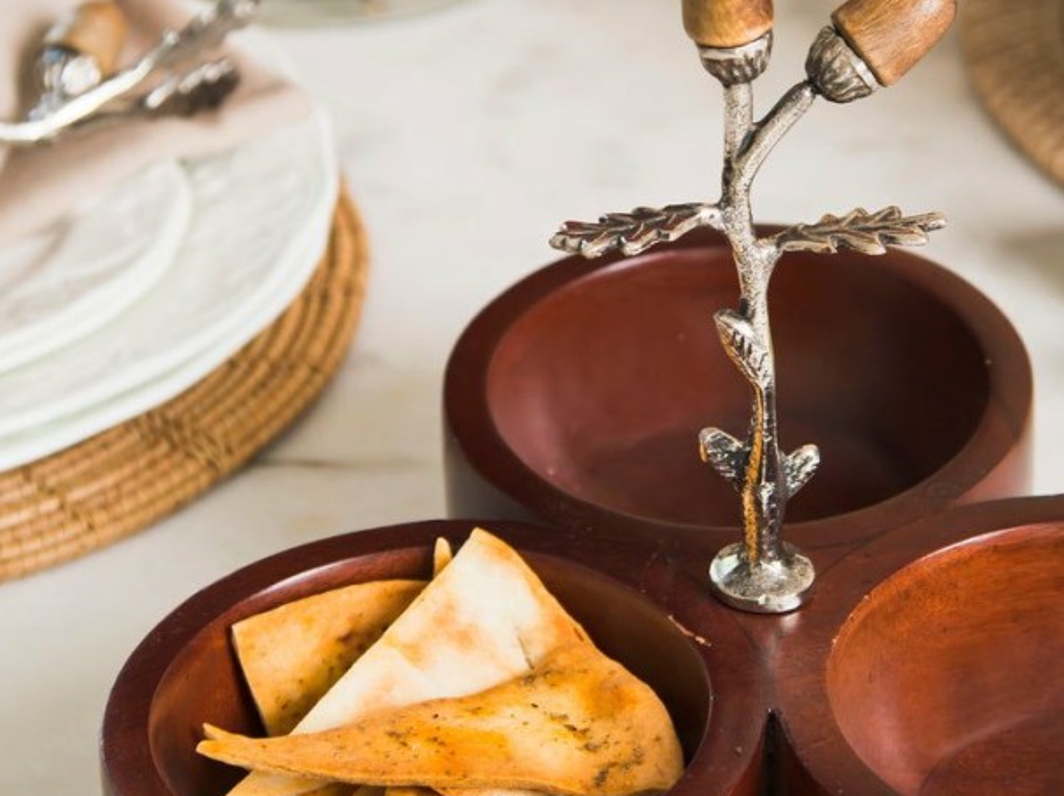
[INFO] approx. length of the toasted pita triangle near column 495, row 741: 8.9 cm
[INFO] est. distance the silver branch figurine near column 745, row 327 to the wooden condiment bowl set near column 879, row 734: 8.8 cm
